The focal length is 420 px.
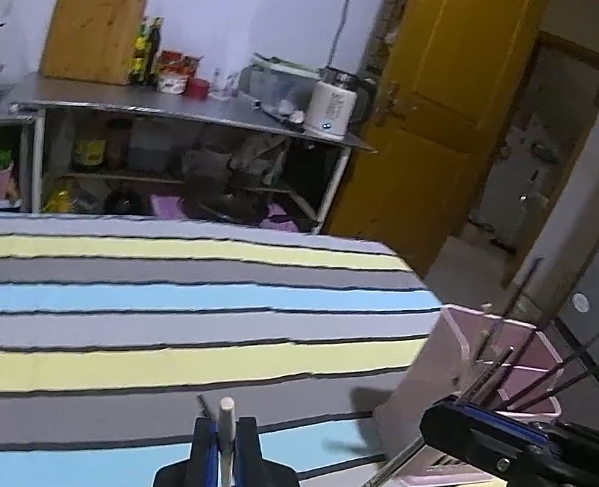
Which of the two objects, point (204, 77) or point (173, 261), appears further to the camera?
point (204, 77)

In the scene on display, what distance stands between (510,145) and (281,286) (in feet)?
11.99

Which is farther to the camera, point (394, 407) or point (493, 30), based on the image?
point (493, 30)

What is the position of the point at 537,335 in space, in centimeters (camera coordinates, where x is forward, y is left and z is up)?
(39.2, -26.1, -8.5)

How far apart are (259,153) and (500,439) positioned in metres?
1.56

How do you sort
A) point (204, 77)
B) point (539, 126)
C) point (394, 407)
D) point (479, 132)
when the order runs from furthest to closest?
point (539, 126) > point (479, 132) > point (204, 77) > point (394, 407)

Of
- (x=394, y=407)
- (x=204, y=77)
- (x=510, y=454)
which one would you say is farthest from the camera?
(x=204, y=77)

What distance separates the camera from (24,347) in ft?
1.02

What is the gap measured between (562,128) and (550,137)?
10.45 inches

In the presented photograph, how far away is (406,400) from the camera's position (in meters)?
0.36

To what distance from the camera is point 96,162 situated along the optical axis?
1371 millimetres

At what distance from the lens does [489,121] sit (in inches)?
73.56

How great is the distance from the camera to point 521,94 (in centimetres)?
316.8

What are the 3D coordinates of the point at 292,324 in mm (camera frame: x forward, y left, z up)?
(483, 7, -94)

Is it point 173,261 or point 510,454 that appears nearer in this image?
point 510,454

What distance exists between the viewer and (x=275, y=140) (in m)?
1.59

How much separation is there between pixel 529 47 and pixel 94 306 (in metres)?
2.20

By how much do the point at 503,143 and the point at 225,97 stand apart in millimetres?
2811

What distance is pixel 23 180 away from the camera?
39.26 inches

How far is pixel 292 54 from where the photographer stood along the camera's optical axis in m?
1.65

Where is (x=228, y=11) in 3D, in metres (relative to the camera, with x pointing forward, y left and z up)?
(1.438, 0.229, 0.916)

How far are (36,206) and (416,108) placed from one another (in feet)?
4.72

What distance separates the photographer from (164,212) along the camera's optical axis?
1.42m
